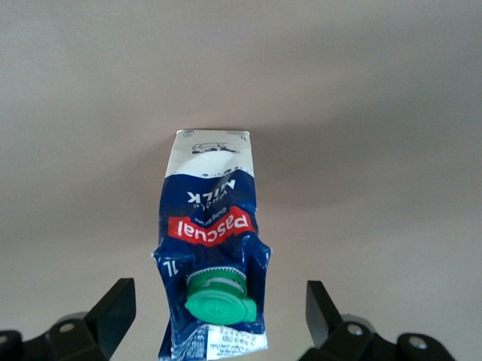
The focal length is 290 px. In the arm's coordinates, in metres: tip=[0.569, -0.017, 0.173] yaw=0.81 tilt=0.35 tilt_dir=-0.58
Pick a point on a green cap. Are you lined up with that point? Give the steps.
Green cap: pixel (219, 298)
Going straight down, the gripper lands at: (223, 287)
Gap right in the picture ~ -0.002 m
Gap up in the picture ~ 0.015 m (measured parallel to the ground, though from here the point appears below the landing spot)
Picture right, in the arm's axes = (cos(yaw), sin(yaw)) = (cos(0.81), sin(0.81)) = (0.689, 0.724)
Picture up, in the arm's axes = (-sin(yaw), cos(yaw)) = (-0.724, 0.689)
Move = gap right * picture right + gap up * picture up = -0.002 * (0.689, 0.724) + 0.015 * (-0.724, 0.689) = (-0.012, 0.009) m
Goal = tip + move = (0.569, -0.017) + (-0.012, 0.009) = (0.557, -0.008) m
Distance to move = sqrt((-0.012)**2 + 0.009**2) = 0.015 m
Lined up (within 0.02 m)? 0.015 < 0.02, so yes
